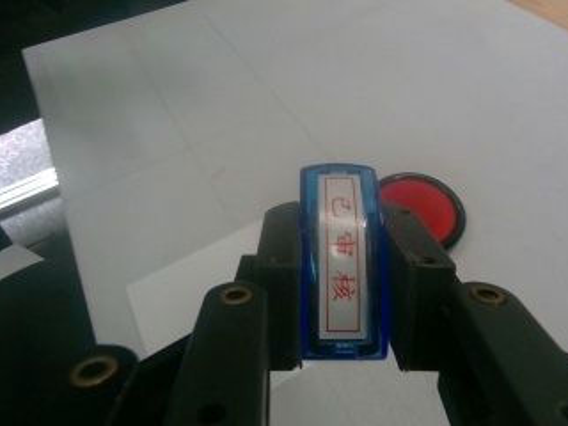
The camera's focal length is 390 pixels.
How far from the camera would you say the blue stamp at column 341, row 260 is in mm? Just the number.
84

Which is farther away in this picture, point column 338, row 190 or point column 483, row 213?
point column 483, row 213

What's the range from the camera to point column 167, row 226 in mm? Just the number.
285

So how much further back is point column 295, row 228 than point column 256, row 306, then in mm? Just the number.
24

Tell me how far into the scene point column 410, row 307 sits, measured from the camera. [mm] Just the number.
74

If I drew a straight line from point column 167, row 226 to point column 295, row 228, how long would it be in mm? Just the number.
213

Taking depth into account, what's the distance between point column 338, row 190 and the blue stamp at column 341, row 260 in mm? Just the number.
17

